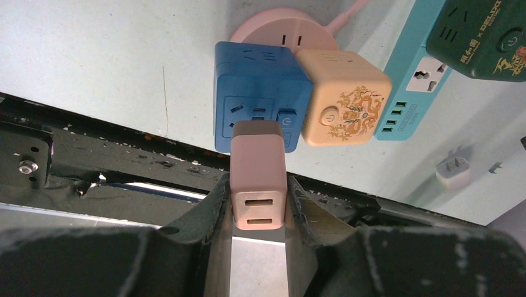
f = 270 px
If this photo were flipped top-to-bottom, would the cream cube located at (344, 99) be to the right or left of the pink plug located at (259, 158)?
right
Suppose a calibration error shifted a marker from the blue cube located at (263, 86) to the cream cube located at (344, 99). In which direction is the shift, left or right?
right
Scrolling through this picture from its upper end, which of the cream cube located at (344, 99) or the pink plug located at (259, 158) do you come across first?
the cream cube
